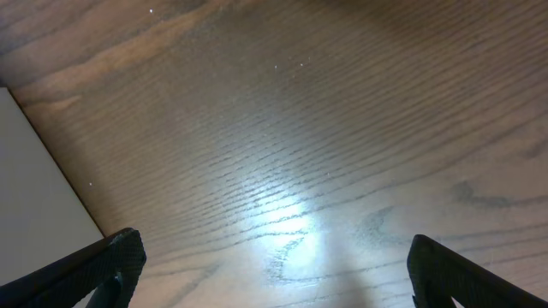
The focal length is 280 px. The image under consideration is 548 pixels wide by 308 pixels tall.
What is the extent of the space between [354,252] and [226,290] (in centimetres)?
12.6

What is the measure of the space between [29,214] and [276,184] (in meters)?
0.18

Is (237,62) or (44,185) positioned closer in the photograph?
(237,62)

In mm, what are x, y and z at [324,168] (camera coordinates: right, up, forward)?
(42, -13, 216)

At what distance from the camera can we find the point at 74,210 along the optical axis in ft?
0.78

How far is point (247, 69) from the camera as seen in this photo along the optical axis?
0.20 metres

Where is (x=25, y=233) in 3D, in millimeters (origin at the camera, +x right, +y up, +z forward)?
(-174, -58, 195)

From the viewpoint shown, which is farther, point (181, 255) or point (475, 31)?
point (181, 255)

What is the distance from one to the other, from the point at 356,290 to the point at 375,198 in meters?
0.09

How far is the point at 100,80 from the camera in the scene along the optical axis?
21.0cm

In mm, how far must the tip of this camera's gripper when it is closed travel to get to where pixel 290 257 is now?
162

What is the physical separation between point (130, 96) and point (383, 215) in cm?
22.0

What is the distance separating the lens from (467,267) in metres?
0.07

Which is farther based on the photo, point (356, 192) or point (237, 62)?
point (356, 192)

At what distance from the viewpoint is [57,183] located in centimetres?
23.1

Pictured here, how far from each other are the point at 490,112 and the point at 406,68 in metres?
0.07

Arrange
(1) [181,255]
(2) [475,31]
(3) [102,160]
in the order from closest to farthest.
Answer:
(2) [475,31] → (3) [102,160] → (1) [181,255]

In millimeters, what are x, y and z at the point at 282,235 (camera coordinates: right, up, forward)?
(9, -71, 239)

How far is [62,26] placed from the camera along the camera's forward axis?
19.9cm

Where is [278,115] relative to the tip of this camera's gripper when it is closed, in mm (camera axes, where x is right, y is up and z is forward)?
(6, 62, 111)

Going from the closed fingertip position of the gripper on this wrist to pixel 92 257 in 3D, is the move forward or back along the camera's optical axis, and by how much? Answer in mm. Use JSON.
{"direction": "back", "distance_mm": 21}

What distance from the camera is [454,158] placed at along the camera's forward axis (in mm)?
204

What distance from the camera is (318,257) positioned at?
24.3cm

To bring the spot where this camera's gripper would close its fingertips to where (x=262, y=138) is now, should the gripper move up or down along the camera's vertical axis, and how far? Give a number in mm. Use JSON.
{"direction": "up", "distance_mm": 46}

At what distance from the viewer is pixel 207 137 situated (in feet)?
0.71

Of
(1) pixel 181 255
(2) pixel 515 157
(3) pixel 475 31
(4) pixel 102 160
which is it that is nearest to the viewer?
(3) pixel 475 31

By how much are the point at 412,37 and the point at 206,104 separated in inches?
5.87
